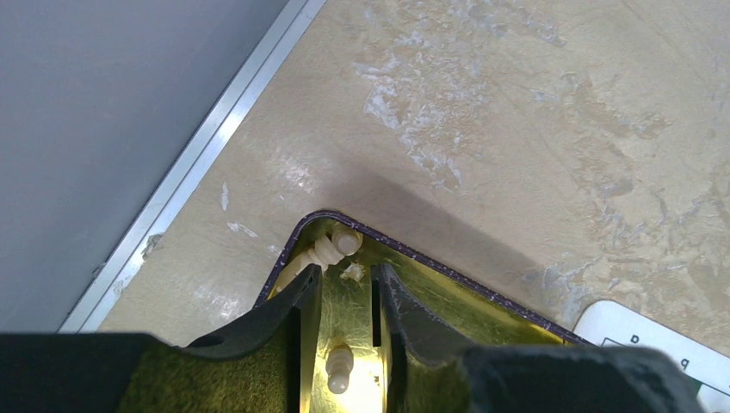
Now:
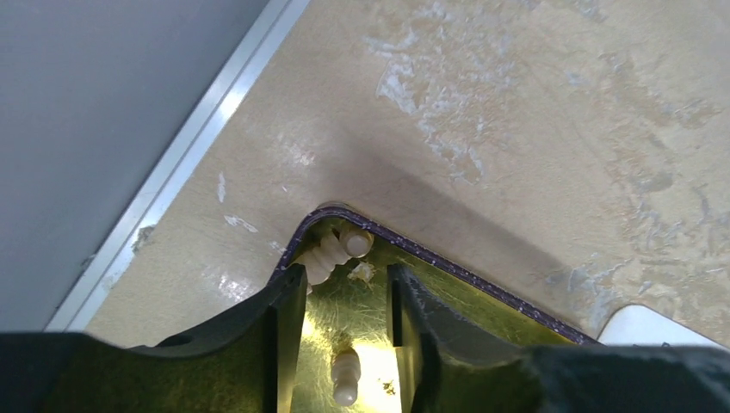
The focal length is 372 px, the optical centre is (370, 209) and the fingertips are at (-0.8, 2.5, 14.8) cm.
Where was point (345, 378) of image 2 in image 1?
[338, 369]
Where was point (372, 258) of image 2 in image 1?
[362, 259]
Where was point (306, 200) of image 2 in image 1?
[302, 208]
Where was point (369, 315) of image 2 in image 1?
[360, 312]
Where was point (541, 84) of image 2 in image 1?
[511, 101]
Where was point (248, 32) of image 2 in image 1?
[248, 59]
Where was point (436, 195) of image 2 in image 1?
[418, 202]
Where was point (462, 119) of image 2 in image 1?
[441, 133]
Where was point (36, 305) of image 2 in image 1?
[51, 308]
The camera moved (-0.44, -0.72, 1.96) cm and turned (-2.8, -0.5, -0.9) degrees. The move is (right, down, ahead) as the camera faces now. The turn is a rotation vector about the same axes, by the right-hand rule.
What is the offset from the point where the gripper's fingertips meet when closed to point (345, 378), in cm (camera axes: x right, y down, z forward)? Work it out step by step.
Match in image 1: (338, 369)
Lens distortion: small
With the camera's turn undone = (338, 369) rotated by (2.8, 0.5, 0.9) degrees = (340, 347)
Shift in y = 347 - 378 = -31 px
Pixels from centre = 347 - 209 = 138 px
Depth = (focal length × move down - pixels from centre × move ahead) / shift = (372 × (-0.72) - 138 × 1.96) / (-31) = (-267.84 - 270.48) / (-31) = -538.32 / (-31) = 17.4 cm
Right of the camera = (x - centre x) × depth / focal length = (345 - 370) × 17.4 / 372 = -1.2 cm
Down from the camera = (y - centre y) × depth / focal length = (378 - 209) × 17.4 / 372 = 7.9 cm
Offset = (right, down, depth) - fingertips = (-1.2, 7.9, 17.4) - (-0.8, 2.5, 14.8) = (-0.4, 5.4, 2.6) cm
Would the fingertips close on that exact spot? no
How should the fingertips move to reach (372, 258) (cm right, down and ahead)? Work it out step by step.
Match in image 1: (362, 259)
Lens distortion: small
With the camera's turn undone = (362, 259) rotated by (2.8, 0.5, 0.9) degrees = (365, 240)
Shift in y = 240 - 258 = -18 px
Pixels from centre = 240 - 209 = 31 px
Depth = (focal length × move down - pixels from centre × move ahead) / shift = (372 × (-0.72) - 31 × 1.96) / (-18) = (-267.84 - 60.76) / (-18) = -328.6 / (-18) = 18.3 cm
Right of the camera = (x - centre x) × depth / focal length = (372 - 370) × 18.3 / 372 = 0.1 cm
Down from the camera = (y - centre y) × depth / focal length = (258 - 209) × 18.3 / 372 = 2.4 cm
Offset = (right, down, depth) - fingertips = (0.1, 2.4, 18.3) - (-0.8, 2.5, 14.8) = (0.9, -0.1, 3.5) cm
Would the fingertips close on that exact spot? no
